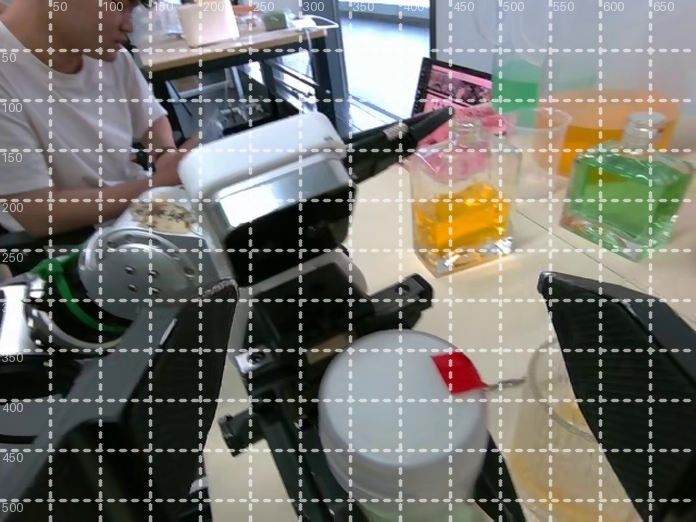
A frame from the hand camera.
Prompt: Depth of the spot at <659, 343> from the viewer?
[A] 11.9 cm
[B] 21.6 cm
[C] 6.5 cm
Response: [C] 6.5 cm

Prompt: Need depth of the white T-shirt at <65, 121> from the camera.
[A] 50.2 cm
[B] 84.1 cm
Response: [B] 84.1 cm

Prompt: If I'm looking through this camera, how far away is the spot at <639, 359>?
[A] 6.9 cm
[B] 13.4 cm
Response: [A] 6.9 cm

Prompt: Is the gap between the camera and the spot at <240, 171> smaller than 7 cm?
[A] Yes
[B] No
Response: [B] No

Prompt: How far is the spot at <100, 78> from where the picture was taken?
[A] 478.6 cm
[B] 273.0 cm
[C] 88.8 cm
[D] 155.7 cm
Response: [C] 88.8 cm

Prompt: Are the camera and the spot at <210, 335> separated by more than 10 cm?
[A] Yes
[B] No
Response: [B] No

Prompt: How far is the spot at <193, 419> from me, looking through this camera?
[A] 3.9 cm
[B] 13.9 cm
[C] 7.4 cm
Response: [C] 7.4 cm

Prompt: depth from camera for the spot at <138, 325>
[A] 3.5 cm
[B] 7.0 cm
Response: [B] 7.0 cm

